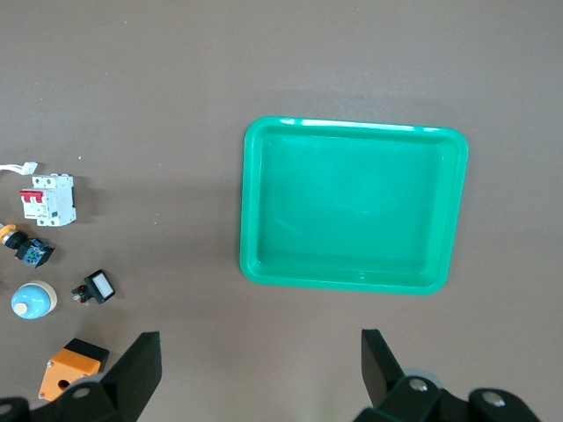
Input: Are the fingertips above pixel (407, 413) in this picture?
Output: yes
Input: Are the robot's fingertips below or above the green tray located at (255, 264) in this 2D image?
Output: below
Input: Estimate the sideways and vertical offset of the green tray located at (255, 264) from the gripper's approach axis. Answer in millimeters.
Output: left by 32 millimeters; down by 71 millimeters
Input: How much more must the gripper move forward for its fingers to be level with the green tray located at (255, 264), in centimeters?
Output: 39.1 centimeters
